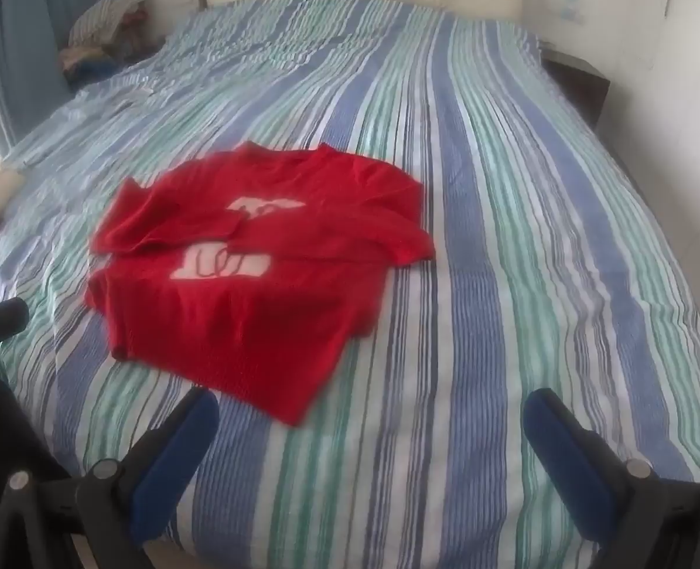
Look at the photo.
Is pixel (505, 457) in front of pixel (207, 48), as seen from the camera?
yes
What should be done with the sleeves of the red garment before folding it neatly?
Smooth them out flat
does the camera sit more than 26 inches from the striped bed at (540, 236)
no
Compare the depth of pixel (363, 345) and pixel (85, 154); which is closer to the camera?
pixel (363, 345)
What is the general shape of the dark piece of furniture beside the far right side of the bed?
It is boxy, with straight edges and a flat top.
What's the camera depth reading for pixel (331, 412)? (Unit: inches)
around 11.3 inches
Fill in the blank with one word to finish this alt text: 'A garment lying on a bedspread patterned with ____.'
Stripes
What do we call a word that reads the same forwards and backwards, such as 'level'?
A palindrome
